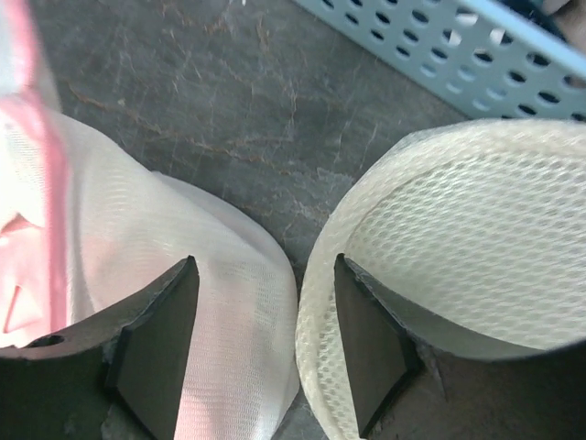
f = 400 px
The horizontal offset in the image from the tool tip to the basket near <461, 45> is 81 millimeters to the right.
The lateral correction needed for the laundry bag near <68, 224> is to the left.
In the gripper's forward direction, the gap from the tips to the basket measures 78 millimeters.
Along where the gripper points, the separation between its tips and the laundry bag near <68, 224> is 14 millimeters.
